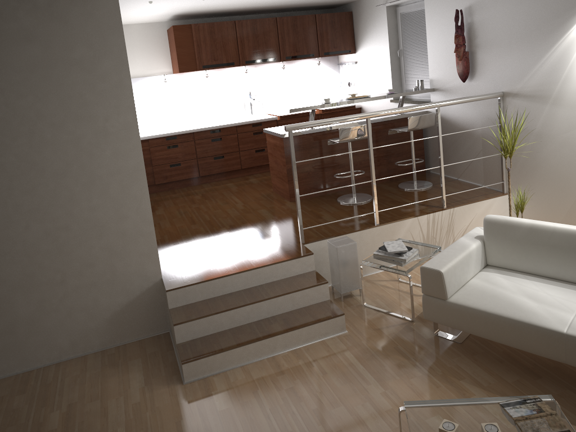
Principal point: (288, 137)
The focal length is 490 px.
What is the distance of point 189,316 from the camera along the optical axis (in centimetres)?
355

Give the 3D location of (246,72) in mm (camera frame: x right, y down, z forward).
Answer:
(-600, -934, 7152)

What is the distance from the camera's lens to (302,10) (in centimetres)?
780

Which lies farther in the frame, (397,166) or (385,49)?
(385,49)

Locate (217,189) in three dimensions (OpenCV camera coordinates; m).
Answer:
(-0.95, 0.70, 6.60)

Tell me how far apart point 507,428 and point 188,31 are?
18.8 feet

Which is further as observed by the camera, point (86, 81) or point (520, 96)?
point (520, 96)

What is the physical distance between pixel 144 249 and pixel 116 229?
0.27 meters

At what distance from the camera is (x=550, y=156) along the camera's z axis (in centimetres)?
449

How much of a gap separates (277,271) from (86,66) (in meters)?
2.14

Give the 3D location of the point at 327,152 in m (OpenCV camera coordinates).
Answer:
(0.46, 0.17, 5.72)

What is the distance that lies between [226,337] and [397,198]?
2535mm

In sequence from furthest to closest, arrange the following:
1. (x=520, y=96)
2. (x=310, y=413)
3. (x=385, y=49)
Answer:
(x=385, y=49) > (x=520, y=96) > (x=310, y=413)

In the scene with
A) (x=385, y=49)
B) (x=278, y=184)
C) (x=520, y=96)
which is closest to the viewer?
(x=520, y=96)

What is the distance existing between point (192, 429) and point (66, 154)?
202 cm

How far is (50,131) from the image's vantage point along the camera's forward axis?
351 centimetres

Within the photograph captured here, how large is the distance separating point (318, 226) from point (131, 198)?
5.89 ft

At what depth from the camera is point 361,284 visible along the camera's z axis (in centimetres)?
399

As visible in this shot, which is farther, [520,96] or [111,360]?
[520,96]

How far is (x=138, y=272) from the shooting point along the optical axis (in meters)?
3.83

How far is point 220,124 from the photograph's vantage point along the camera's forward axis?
23.3ft

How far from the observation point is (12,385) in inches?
136

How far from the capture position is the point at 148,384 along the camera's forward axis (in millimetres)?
3305
